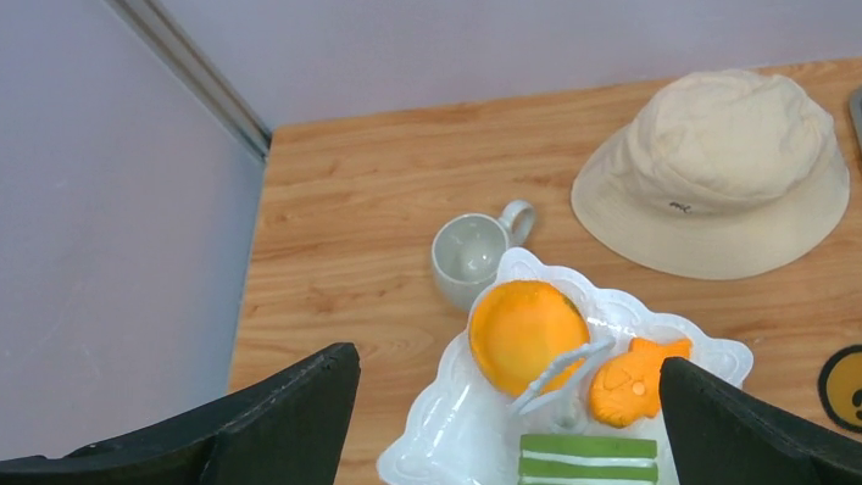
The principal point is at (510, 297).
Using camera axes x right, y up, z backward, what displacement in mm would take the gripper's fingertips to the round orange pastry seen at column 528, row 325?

[10, 5, -113]

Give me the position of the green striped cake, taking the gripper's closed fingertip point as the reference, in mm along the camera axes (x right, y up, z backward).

[36, -64, -97]

